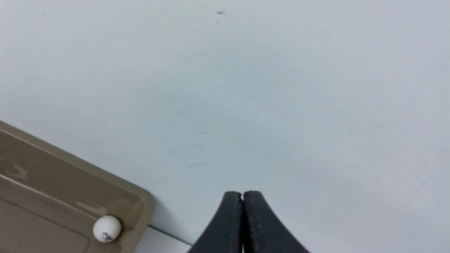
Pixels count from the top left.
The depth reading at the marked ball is forty-nine centimetres.
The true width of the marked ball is four centimetres.
